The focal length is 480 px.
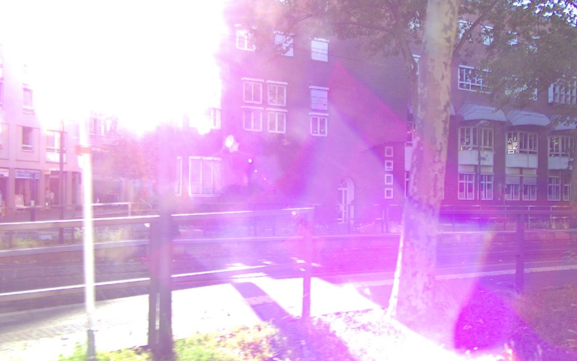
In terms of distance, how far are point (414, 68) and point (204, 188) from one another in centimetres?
2571

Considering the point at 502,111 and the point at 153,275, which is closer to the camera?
the point at 153,275

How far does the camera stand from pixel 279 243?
13.9m

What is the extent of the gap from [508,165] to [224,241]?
119 feet

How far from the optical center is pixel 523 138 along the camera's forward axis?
42.5 meters

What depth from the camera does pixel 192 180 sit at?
29816 mm

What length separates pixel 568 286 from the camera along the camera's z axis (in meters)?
6.46

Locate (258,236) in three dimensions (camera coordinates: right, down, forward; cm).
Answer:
(-85, 153, 1364)

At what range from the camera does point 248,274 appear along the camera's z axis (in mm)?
9096

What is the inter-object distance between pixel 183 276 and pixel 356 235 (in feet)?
25.4

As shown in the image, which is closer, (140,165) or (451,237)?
(451,237)

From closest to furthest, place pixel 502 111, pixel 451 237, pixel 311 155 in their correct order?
pixel 451 237
pixel 311 155
pixel 502 111

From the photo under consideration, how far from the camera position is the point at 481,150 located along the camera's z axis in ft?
132

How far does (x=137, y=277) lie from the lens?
28.1ft

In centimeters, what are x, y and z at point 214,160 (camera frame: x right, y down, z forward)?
(-469, -120, 3067)

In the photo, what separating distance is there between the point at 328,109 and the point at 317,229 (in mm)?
18592

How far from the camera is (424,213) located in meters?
4.81

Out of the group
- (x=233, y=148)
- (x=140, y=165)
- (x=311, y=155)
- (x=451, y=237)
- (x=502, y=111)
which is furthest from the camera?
(x=140, y=165)

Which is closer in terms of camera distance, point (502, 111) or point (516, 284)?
point (516, 284)

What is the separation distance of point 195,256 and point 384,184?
26444mm

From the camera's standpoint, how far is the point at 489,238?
683 inches

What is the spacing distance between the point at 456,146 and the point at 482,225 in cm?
2135

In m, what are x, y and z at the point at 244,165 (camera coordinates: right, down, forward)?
(-2.84, -0.96, 31.38)
